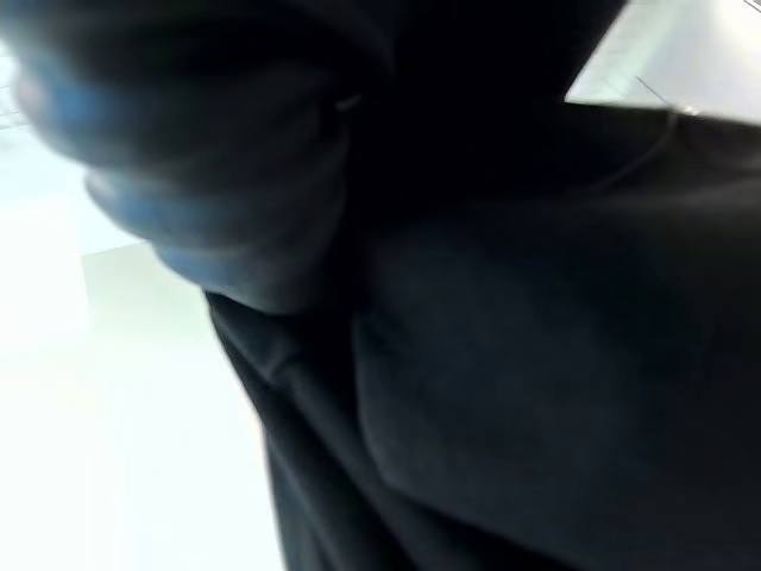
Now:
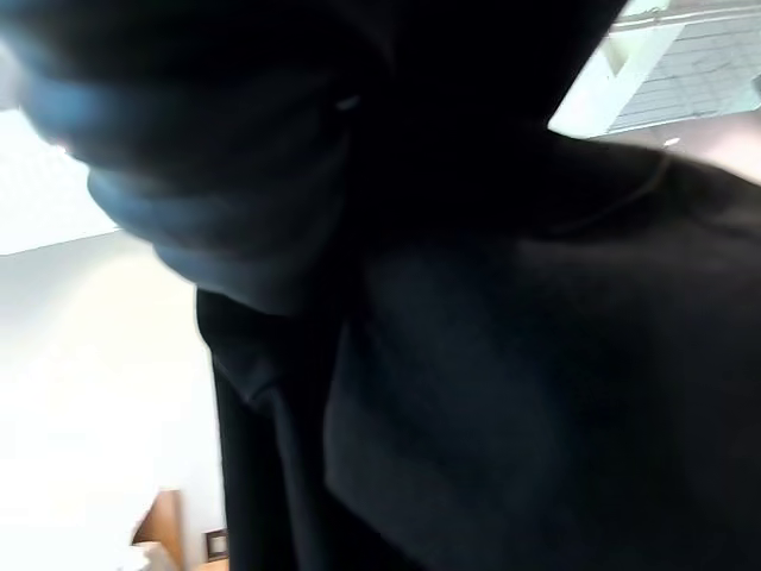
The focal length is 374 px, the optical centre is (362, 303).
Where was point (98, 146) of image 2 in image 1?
on the gripper
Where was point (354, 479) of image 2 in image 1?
moved
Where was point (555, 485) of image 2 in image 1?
on the gripper
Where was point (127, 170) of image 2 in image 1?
on the gripper
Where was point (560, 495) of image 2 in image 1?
on the gripper
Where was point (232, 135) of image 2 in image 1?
on the gripper
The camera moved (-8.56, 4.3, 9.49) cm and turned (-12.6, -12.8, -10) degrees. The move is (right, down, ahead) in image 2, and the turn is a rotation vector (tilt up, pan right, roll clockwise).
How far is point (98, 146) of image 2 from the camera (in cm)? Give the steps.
In image 1: it moves with the camera, so can't triangulate
Depth by eye ≈ 6.1 cm
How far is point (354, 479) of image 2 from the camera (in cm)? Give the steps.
In image 1: it moved, so can't triangulate
Depth by eye ≈ 8.0 cm
